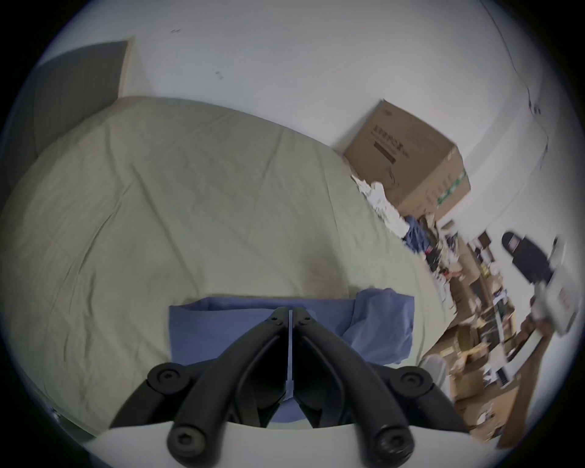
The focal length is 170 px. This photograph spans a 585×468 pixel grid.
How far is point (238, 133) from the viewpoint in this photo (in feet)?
1.812

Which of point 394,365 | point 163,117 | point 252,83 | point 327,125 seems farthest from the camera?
point 327,125

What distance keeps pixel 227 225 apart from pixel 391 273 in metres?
0.482

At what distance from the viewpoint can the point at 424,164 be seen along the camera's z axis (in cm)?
60.5

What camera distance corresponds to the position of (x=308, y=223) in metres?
0.414

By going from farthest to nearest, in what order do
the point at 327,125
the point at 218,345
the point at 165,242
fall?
the point at 327,125, the point at 165,242, the point at 218,345

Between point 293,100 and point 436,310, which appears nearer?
point 436,310

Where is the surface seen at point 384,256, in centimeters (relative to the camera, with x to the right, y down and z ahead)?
(29.7, 6.9, 51.2)

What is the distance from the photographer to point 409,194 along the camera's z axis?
0.677 meters

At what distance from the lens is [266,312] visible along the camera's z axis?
0.219 meters

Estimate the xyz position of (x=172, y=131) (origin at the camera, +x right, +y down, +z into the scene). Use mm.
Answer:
(-375, -323, 392)

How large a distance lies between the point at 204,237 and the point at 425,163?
0.891 m

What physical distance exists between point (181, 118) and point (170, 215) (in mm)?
499

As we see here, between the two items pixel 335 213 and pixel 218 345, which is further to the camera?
pixel 335 213

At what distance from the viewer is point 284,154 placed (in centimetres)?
60.3

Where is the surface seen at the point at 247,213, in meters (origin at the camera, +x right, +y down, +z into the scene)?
(-0.090, -0.042, 0.338)

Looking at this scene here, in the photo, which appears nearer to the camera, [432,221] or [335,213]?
[335,213]

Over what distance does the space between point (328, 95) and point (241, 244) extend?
1006mm

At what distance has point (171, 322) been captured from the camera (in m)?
0.158

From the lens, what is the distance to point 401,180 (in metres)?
0.721

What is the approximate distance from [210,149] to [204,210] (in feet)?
0.795

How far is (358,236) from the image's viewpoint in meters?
0.496

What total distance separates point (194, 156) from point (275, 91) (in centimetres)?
69.8
